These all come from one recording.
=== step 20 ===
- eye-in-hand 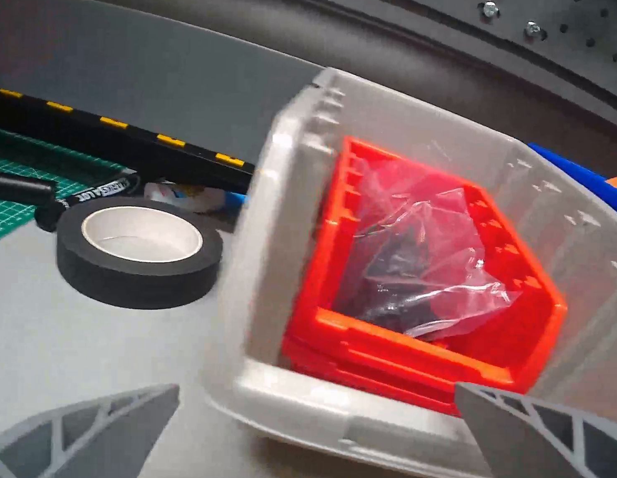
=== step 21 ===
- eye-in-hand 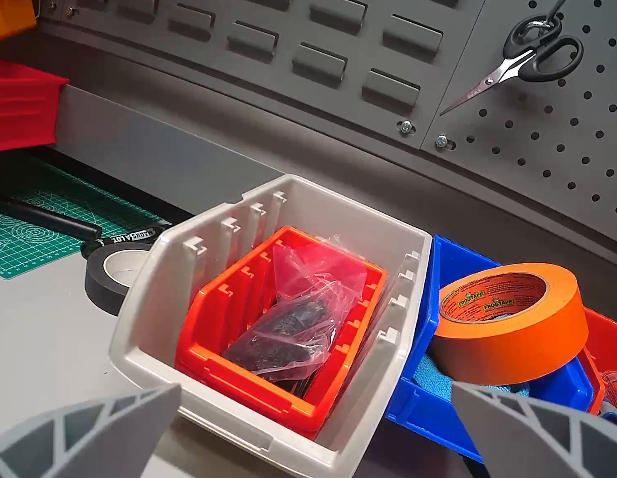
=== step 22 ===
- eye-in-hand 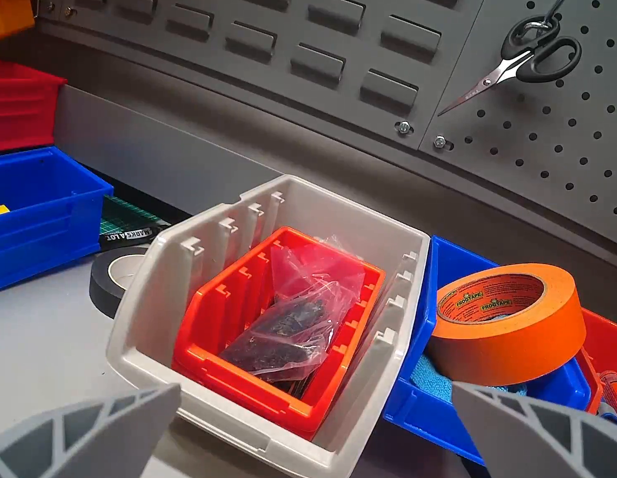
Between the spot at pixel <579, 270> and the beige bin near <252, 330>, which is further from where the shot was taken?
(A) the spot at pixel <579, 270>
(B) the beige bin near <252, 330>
(A)
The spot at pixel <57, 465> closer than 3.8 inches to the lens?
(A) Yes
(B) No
(A)
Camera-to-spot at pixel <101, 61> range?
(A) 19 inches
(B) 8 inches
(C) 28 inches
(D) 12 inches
(A)
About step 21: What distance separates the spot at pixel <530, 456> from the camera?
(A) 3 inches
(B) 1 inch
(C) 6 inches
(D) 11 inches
(A)
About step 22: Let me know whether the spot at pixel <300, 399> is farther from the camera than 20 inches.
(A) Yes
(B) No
(B)
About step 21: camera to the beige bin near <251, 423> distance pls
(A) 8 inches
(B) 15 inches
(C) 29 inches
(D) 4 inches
(A)
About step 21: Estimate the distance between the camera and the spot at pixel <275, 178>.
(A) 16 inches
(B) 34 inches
(A)
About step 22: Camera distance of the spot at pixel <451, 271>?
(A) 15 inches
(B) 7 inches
(A)
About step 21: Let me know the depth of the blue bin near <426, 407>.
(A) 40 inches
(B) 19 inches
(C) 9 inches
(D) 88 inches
(C)
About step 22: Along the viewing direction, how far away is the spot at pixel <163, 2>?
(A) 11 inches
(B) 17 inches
(B)
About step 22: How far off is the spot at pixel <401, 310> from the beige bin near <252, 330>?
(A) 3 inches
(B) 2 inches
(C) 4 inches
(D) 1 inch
(C)
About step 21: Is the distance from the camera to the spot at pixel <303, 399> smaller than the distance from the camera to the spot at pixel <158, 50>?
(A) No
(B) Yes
(B)
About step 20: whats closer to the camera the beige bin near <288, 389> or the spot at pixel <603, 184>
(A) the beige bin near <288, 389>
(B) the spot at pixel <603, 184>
(A)
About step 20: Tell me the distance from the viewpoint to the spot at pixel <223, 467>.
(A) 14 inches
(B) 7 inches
(B)
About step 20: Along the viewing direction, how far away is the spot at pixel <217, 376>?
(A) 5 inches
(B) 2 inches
(A)
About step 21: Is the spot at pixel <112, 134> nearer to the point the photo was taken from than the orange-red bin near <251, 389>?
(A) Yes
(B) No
(B)
